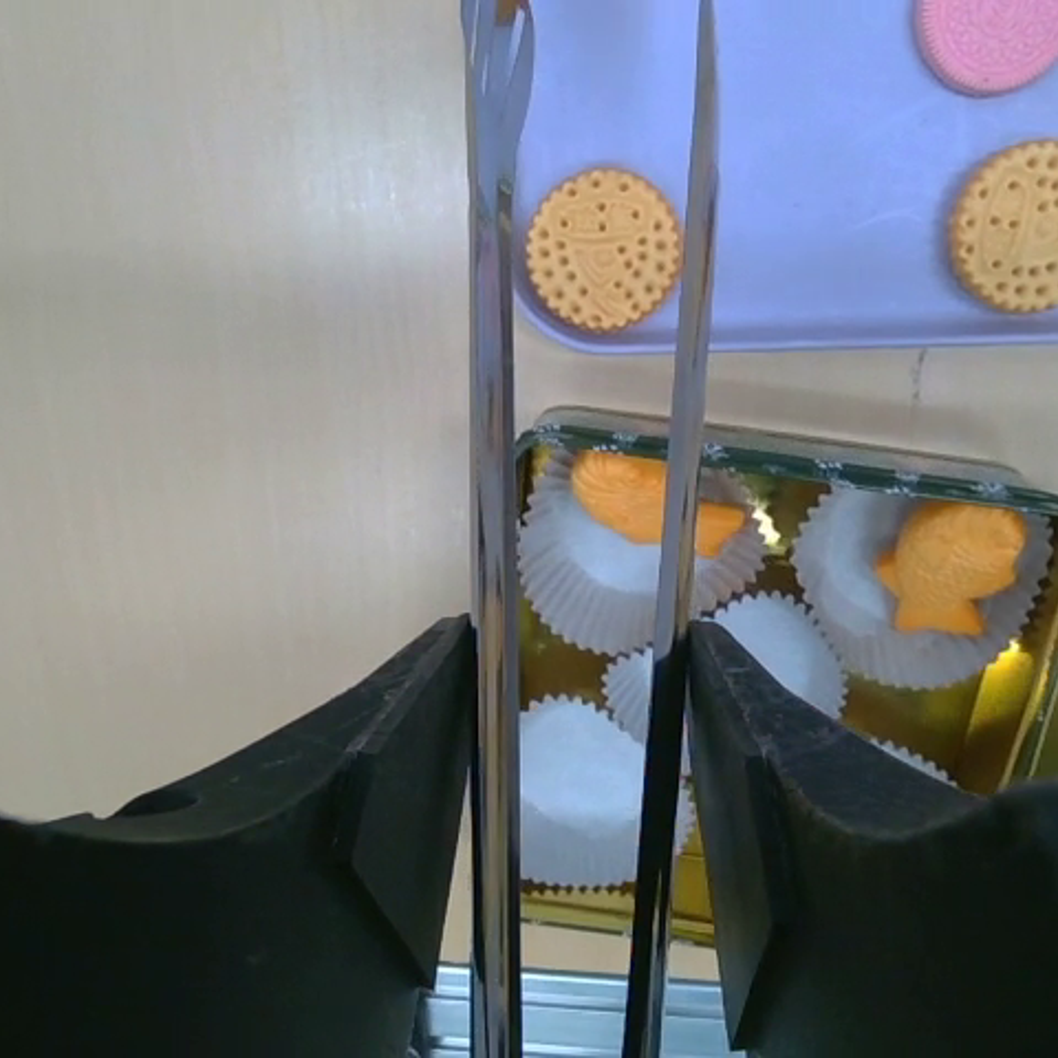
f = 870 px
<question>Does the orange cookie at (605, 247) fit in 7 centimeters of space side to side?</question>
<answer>Yes</answer>
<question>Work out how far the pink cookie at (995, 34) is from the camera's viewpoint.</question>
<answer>24.0 centimeters</answer>
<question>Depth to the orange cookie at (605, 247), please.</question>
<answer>26.2 centimeters</answer>
